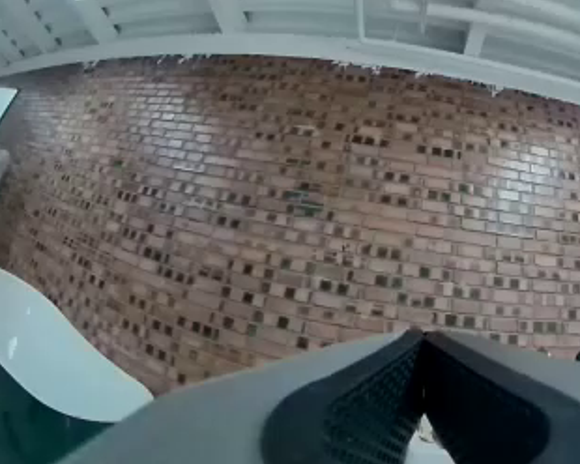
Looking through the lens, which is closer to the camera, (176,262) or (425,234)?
(425,234)

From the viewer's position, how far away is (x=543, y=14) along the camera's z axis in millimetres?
889

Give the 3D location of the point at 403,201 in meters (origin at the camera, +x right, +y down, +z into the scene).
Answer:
(0.490, -0.134, 1.184)

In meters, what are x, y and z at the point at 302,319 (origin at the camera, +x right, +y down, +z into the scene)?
(0.037, 0.354, 1.190)

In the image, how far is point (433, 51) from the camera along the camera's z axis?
1251mm

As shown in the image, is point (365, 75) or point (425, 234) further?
point (365, 75)

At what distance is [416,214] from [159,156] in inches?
58.18

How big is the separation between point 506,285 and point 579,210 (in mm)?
580

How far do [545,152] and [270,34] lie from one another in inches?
77.46

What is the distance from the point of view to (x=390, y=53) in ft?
4.657

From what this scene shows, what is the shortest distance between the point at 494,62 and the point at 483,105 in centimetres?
28.0

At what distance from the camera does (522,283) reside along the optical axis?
90.2 cm

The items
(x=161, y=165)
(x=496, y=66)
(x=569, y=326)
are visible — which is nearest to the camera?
(x=569, y=326)

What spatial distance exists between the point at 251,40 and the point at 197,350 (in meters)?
1.912

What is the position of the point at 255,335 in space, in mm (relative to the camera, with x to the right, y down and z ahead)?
(-158, 427, 1235)

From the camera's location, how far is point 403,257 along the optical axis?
1117 millimetres

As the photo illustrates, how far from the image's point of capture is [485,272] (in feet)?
3.200

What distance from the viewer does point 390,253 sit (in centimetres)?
113.9

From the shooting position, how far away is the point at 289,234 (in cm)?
131.2

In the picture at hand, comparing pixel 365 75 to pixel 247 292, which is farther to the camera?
pixel 365 75

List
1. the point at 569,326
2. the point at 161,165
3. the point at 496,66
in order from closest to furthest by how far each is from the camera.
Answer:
the point at 569,326 < the point at 496,66 < the point at 161,165

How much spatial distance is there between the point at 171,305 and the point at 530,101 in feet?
7.172

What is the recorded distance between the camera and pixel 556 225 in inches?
35.21
